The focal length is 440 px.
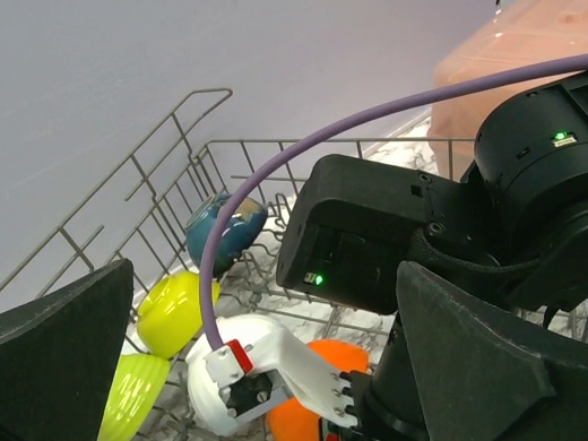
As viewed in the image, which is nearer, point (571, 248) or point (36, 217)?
point (571, 248)

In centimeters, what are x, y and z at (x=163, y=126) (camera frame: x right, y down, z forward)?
(-17.9, -12.9, 60.1)

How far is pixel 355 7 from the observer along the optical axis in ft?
2.280

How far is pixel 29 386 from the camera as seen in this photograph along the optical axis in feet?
0.290

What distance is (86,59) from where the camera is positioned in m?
0.519

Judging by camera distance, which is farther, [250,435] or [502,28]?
[502,28]

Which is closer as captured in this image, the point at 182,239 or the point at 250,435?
the point at 250,435

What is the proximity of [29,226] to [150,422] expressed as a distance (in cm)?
29.1

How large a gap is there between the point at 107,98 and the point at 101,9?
10.3cm

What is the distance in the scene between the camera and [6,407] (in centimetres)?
8.1

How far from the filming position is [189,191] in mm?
654

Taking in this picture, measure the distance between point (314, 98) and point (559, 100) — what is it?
0.562 metres

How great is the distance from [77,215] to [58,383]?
0.546 m

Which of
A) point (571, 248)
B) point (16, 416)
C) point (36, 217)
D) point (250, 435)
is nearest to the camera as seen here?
point (16, 416)

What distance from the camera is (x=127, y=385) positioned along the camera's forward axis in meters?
0.431

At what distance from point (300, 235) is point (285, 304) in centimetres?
41.0

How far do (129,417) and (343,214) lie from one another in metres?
0.341

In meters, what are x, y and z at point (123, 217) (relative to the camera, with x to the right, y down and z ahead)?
(-0.243, -0.004, 0.627)

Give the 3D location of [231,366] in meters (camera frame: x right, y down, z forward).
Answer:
(-0.033, 0.077, 0.233)

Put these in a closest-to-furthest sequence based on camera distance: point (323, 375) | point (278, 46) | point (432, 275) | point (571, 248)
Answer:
point (432, 275), point (571, 248), point (323, 375), point (278, 46)

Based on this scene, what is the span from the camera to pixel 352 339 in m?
0.533

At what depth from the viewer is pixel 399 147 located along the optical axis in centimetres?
80.1

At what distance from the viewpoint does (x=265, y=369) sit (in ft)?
0.769
